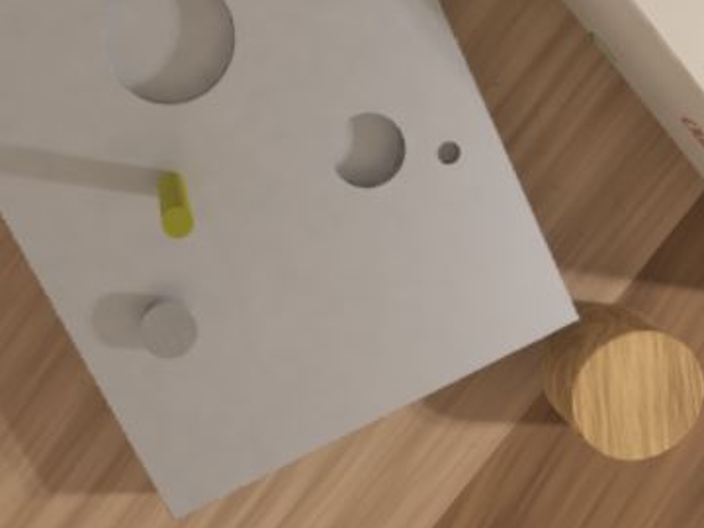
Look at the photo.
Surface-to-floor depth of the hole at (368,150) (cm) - 0.8 centimetres
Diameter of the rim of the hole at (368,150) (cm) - 2.0 centimetres
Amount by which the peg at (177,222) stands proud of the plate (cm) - 4.8 centimetres
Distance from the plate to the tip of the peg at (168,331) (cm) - 0.7 centimetres
